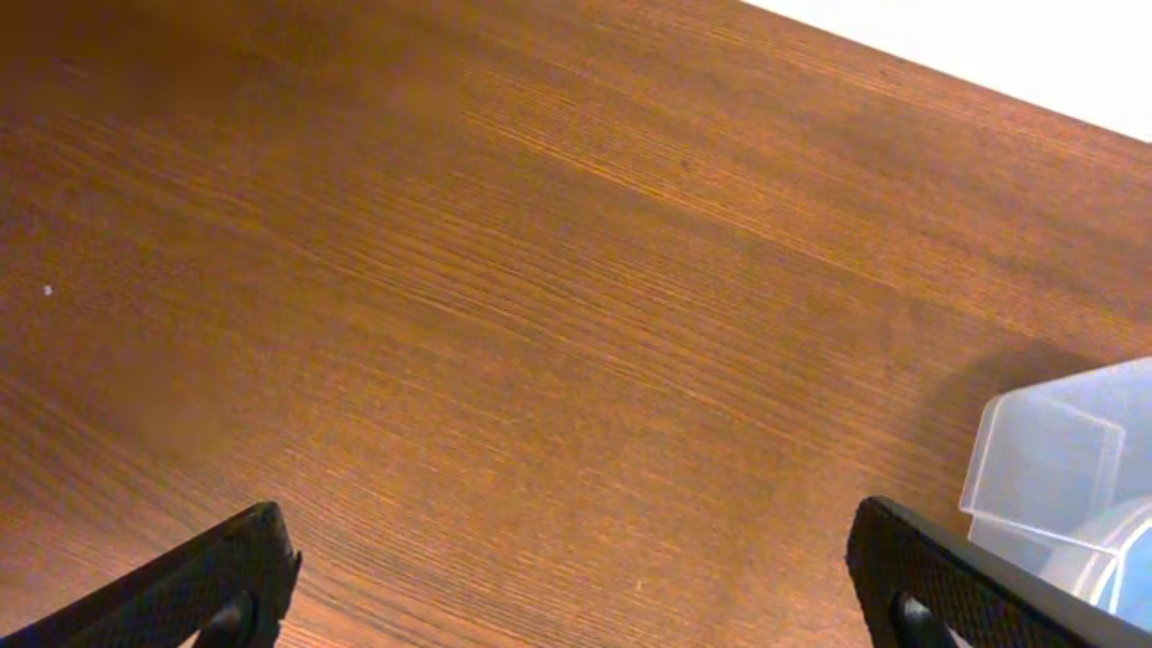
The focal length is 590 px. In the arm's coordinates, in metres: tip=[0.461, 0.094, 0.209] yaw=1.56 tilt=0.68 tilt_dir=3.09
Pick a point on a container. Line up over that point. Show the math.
Container: pixel (1057, 486)
Where the gripper would land: (565, 483)
Error right in the image ≈ 0.262 m
Error up in the image ≈ -0.001 m
Image right, in the arm's axes = (cos(yaw), sin(yaw)) = (cos(1.56), sin(1.56)) = (0.011, 1.000)
Image up, in the arm's axes = (-sin(yaw), cos(yaw)) = (-1.000, 0.011)
Move = error right × image right + error up × image up = 0.262 × (0.011, 1.000) + (-0.001) × (-1.000, 0.011) = (0.004, 0.262) m
Goal = tip + move = (0.461, 0.094) + (0.004, 0.262) = (0.465, 0.356) m
Distance to move = √(0.004² + 0.262²) = 0.262 m
Lined up before moving (within 0.02 m)? 0.262 ≥ 0.02, so no
